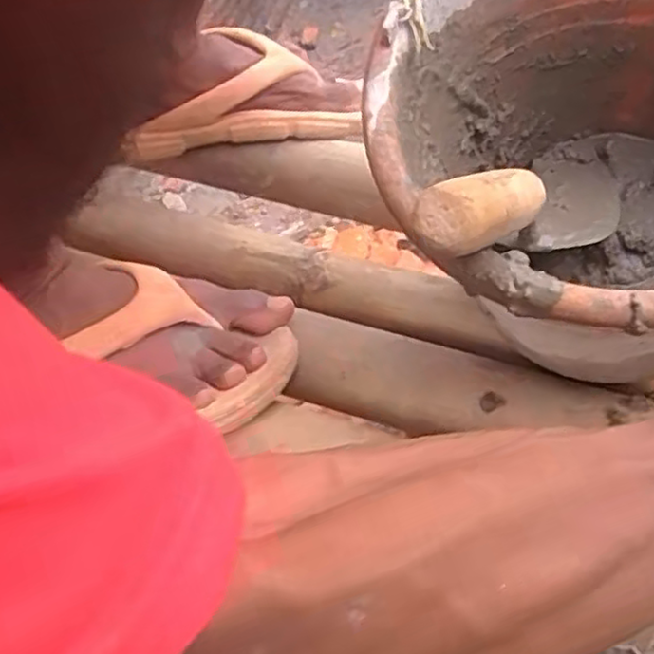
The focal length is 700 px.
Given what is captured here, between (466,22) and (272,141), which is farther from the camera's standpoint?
(272,141)

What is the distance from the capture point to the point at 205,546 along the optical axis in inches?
6.87

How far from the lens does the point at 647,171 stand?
0.48 metres

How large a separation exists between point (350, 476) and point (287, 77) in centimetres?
45.2

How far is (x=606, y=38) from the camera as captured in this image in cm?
44.3

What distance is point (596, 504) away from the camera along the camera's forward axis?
8.12 inches

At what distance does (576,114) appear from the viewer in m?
0.50

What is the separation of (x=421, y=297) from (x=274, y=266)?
12.3 centimetres

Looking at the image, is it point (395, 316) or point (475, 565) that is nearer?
point (475, 565)

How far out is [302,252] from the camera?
565mm

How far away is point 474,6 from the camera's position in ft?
1.34

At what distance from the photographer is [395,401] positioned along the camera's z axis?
0.47m

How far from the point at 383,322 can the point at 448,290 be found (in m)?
0.05

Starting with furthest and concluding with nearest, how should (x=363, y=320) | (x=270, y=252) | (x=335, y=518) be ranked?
(x=270, y=252) → (x=363, y=320) → (x=335, y=518)

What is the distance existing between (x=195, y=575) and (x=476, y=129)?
369 mm

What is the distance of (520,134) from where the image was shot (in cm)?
49.5

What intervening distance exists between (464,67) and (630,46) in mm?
128

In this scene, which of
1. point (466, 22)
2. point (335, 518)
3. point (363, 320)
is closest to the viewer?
point (335, 518)

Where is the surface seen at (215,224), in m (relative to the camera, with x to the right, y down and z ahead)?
(-0.084, -0.085, 0.589)

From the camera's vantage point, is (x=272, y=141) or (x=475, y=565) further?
(x=272, y=141)

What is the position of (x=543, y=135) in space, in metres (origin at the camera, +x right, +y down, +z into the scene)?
(0.167, -0.147, 0.505)

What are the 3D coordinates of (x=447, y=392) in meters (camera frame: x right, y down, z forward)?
(0.084, 0.043, 0.464)

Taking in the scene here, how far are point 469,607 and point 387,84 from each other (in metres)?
0.26
